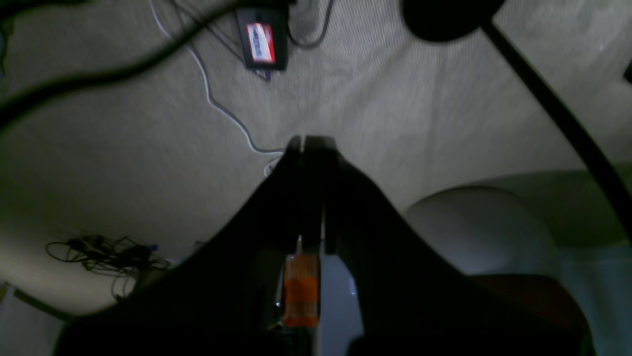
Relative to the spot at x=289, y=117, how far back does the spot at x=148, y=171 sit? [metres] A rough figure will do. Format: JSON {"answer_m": 0.10}
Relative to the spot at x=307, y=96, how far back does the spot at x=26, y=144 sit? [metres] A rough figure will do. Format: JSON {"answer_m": 0.08}
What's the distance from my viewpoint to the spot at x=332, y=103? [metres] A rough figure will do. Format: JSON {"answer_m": 0.40}
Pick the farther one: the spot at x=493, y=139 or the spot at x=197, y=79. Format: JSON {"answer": "spot at x=493, y=139"}
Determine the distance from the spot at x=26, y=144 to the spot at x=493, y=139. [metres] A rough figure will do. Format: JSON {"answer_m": 0.80}
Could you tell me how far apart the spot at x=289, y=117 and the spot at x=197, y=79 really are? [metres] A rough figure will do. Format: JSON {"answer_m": 0.14}
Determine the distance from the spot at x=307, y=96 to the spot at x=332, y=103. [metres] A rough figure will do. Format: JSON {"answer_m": 0.04}
